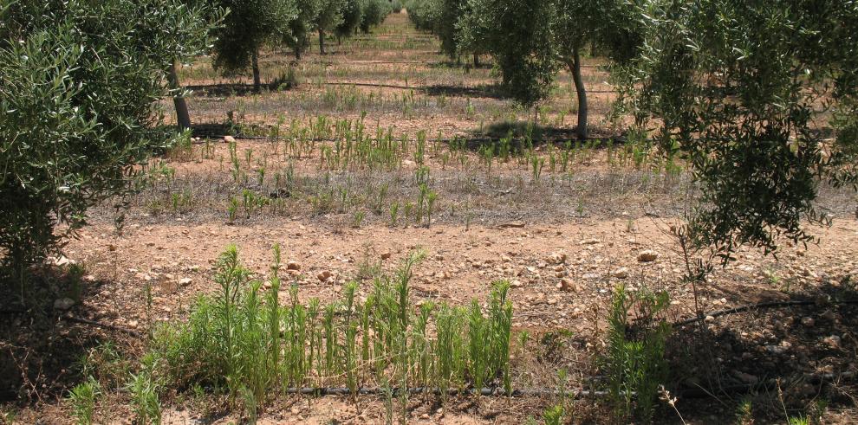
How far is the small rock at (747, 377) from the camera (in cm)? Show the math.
Edge pixels: (732, 373), (758, 380)
Actual span ≈ 17.6 cm
Span in pixels = √((758 − 732)² + (380 − 373)²) = 27 px
Focal length ≈ 710 px
Distance = focal length × actual span ÷ span in pixels = 710 × 17.6 ÷ 27 = 462.8 cm
